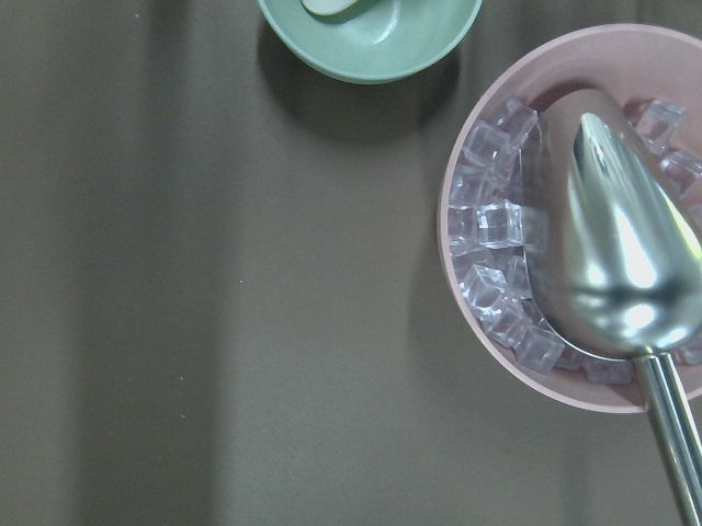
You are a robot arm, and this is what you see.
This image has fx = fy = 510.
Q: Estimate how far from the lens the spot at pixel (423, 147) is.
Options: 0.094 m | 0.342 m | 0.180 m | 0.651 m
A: 0.342 m
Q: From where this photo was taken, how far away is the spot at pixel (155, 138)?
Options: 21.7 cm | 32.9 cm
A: 32.9 cm
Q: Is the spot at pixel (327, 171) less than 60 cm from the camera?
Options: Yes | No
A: Yes
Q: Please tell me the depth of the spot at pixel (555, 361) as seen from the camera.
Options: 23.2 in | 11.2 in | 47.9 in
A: 11.2 in
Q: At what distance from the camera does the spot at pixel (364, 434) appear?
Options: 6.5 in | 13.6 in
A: 13.6 in
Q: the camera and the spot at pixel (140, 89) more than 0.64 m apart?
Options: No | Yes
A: No
